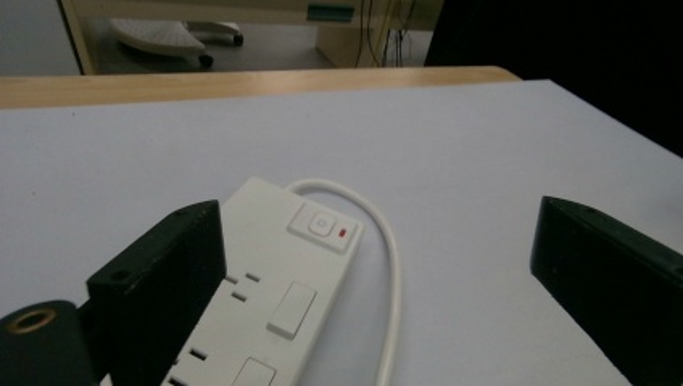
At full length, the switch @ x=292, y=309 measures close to 2.9cm.
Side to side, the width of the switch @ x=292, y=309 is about 1.3cm.
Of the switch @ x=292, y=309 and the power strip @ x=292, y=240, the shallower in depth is the switch.
